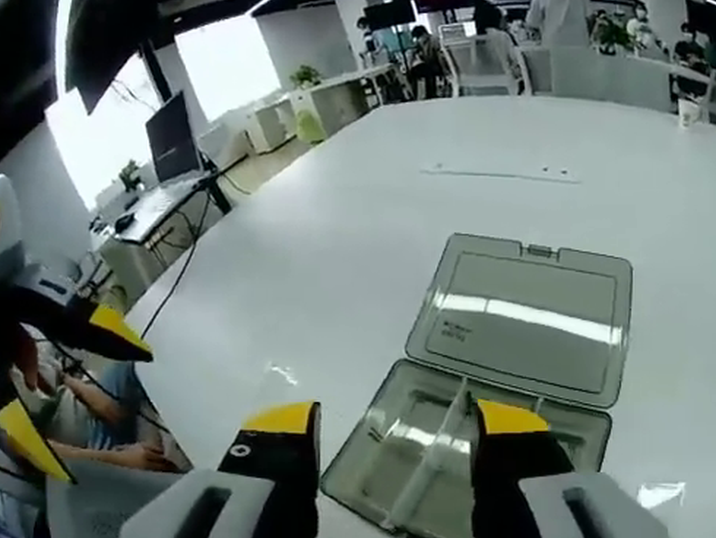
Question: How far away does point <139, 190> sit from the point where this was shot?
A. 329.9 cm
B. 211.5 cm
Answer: B.

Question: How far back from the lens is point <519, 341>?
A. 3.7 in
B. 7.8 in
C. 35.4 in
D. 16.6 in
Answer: B.

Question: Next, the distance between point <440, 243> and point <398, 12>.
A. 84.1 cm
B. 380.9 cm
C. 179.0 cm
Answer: B.

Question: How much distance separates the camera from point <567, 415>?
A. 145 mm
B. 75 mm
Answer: A.

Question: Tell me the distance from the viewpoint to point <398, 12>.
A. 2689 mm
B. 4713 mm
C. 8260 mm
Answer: A.

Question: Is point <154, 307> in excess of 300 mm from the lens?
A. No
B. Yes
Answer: B.

